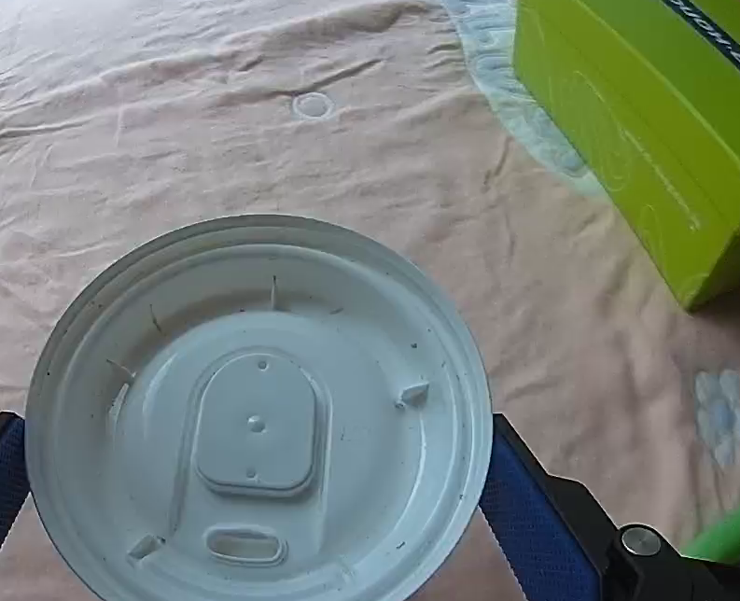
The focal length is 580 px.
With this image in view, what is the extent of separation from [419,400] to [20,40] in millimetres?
439

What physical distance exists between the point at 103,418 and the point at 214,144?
0.736 ft

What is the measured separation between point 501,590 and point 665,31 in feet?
0.872

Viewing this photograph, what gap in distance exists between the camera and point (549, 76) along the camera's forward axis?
324 millimetres

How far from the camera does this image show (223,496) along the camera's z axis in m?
0.108

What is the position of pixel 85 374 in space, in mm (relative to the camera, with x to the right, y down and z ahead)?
(-59, 17, 110)

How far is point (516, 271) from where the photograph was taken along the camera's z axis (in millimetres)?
266

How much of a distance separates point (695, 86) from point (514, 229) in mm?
117

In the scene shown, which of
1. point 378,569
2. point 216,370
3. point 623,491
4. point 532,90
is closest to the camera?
point 378,569

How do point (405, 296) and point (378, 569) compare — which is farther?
point (405, 296)

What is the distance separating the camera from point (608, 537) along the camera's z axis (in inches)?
3.19

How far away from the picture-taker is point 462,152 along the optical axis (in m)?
0.311

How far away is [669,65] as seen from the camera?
0.754ft

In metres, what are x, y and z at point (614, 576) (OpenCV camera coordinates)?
(0.039, 0.041, 0.074)

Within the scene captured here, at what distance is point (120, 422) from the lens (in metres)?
0.111

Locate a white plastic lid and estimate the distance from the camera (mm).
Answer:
(257,429), 116 mm

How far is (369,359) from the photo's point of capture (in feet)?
0.413

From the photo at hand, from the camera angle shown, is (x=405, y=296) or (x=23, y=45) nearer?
(x=405, y=296)
